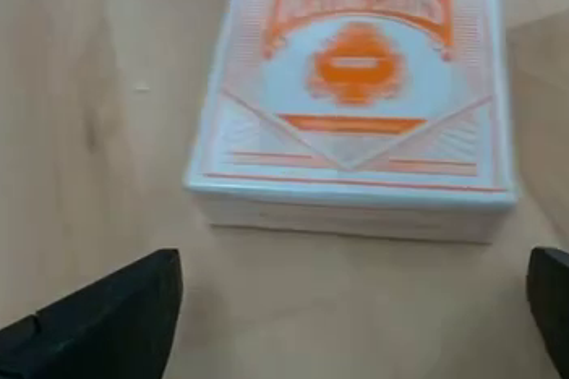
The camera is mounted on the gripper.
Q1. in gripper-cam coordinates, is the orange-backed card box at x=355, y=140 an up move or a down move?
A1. Up.

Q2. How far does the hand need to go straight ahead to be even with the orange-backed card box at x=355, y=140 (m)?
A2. 0.010 metres.

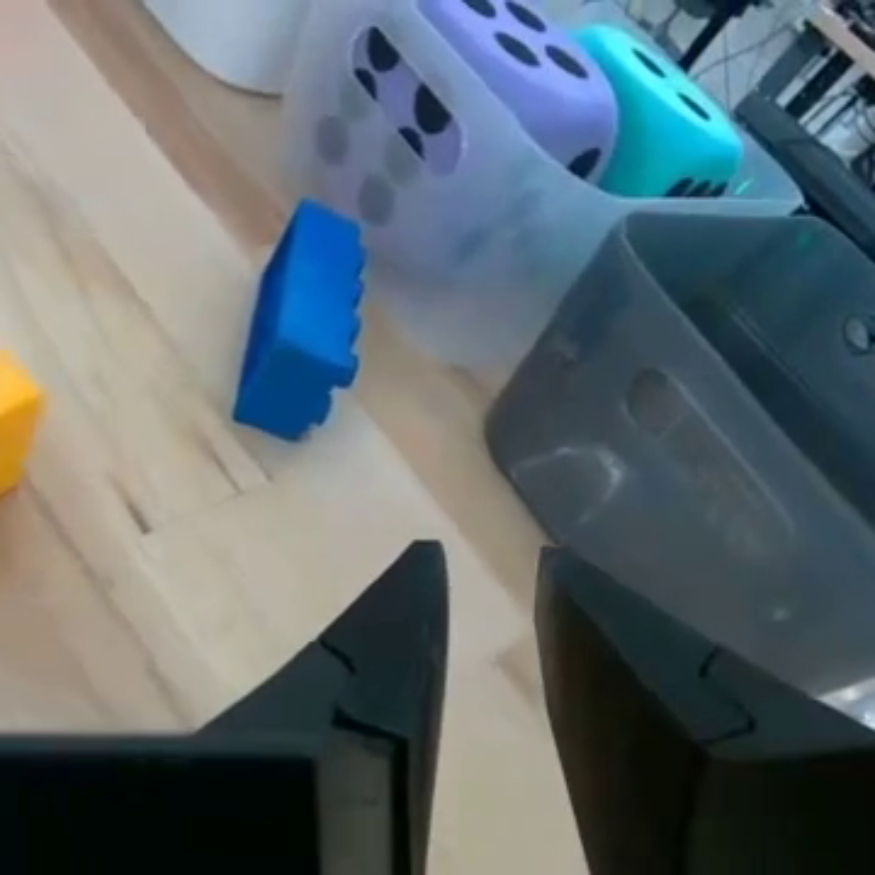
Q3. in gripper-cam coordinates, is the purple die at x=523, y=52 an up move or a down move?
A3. Up.

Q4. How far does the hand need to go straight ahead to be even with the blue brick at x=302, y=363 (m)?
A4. 0.096 metres.

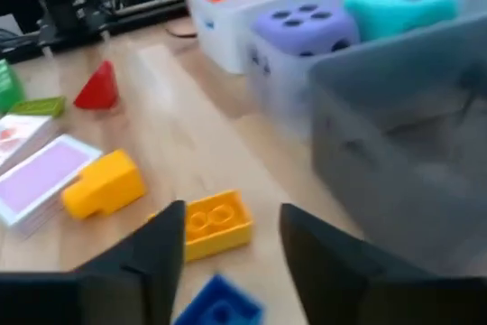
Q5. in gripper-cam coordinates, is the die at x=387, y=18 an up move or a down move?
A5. Up.

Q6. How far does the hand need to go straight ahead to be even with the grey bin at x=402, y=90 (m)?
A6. 0.151 metres.

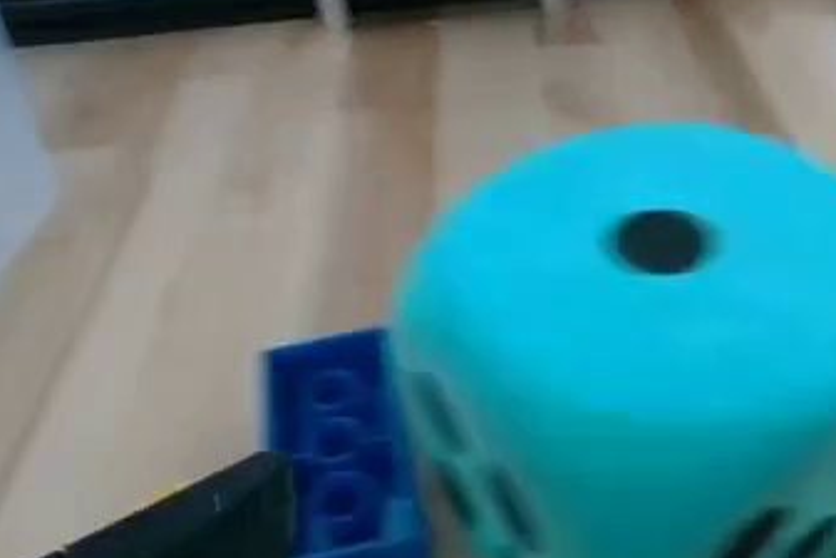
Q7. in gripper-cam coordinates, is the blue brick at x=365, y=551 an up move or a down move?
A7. Down.

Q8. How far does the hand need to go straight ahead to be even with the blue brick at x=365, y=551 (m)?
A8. 0.042 metres.

